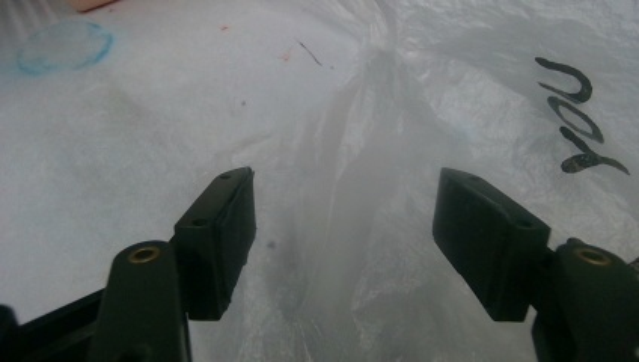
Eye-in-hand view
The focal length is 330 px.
Q1. What's the as-the-crow-flies distance from the bag @ [362, 151] to the surface at [425, 145]? A rough figure will do. Answer in a sentence.
A1. The distance separating the bag @ [362, 151] and the surface at [425, 145] is roughly 3 centimeters.

Q2. Does the camera see the surface at [59, 113] at a greater distance than the surface at [20, 275]?
A2. Yes.

Q3. Please give distance of the surface at [20, 275] from the surface at [59, 113]. A rough figure will do. Answer in a sentence.
A3. A string stretched from the surface at [20, 275] to the surface at [59, 113] would measure 8 centimeters.

Q4. Checking: how far is the bag @ [362, 151] from my camera right now? A rough figure will do. Answer in a sentence.
A4. In this image, the depth of the bag @ [362, 151] is roughly 14 centimeters.

Q5. Depth reading at the surface at [199, 219]? A rough figure will do. Answer in a sentence.
A5. The surface at [199, 219] is at a depth of 7 centimeters.

